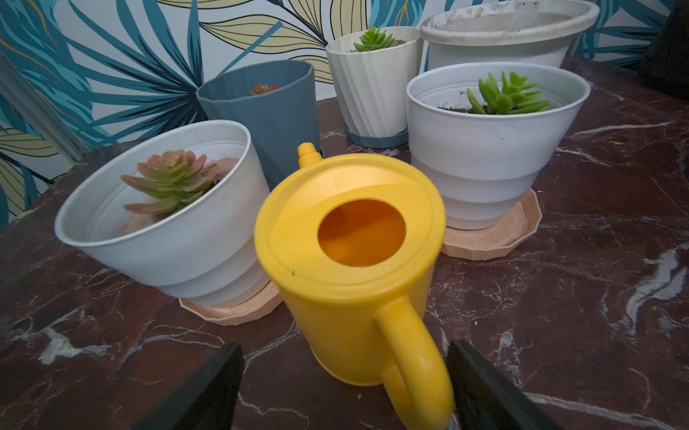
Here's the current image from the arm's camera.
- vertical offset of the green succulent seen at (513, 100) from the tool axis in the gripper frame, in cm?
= up by 7.7
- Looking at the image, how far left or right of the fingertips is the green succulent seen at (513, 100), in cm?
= right by 13.4
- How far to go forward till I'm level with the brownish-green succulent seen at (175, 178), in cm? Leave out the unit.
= 10.5
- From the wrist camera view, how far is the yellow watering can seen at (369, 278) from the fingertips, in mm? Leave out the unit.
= 30
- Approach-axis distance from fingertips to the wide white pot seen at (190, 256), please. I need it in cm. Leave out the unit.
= 6.0
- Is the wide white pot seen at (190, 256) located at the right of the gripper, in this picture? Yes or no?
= No.
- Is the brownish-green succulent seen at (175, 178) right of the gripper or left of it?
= left
